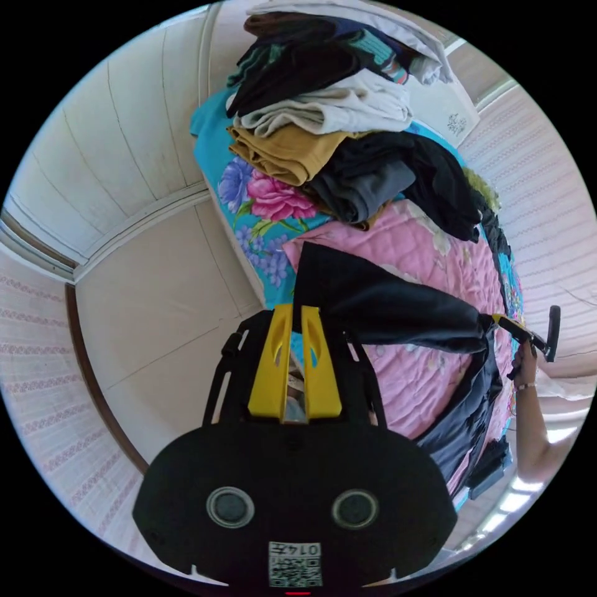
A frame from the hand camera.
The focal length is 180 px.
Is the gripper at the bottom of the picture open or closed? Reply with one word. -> Open
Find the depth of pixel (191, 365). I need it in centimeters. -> 93.4 centimeters
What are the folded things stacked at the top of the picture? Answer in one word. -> Clothes
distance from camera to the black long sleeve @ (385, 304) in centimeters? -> 32.6 centimeters
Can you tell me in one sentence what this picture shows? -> A fisheye view from behind a black gripper with yellow jaws shows a bed with a pile of folded clothes and a dark garment spread out on it, while a person's hand at the right holds another yellow-tipped tool.
